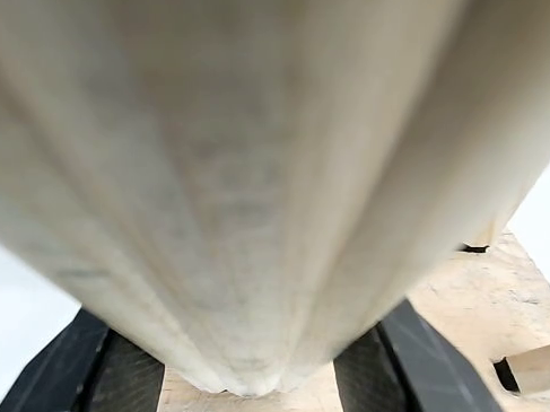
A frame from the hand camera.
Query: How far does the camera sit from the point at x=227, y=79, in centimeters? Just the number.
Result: 3.5
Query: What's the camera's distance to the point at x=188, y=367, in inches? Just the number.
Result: 2.9
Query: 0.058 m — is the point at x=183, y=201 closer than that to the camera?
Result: Yes
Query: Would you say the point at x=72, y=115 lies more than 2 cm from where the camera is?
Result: Yes
